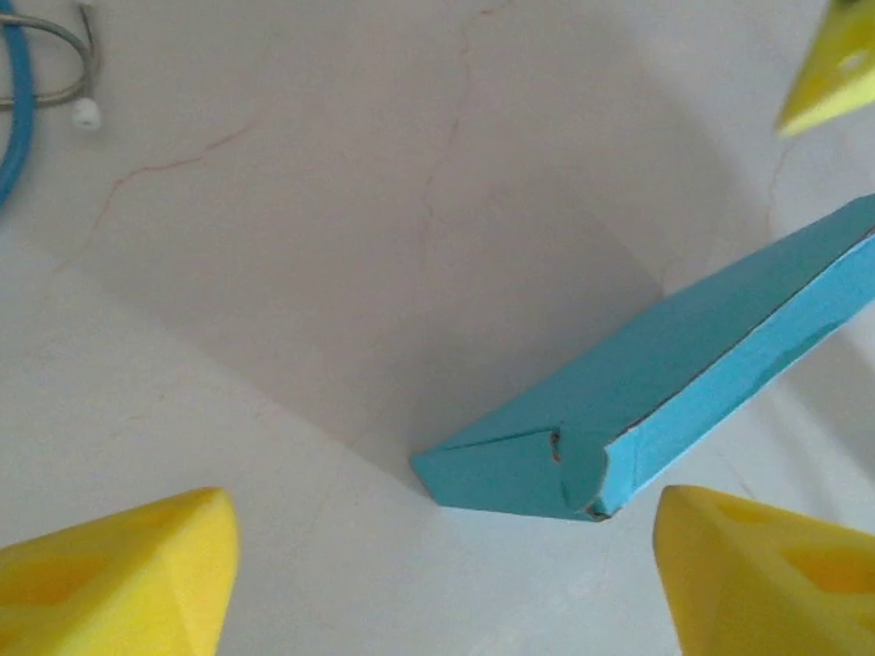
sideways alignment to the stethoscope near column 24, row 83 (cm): 19.0 to the left
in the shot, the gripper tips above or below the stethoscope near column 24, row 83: below
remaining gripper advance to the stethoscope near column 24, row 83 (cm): 20.7
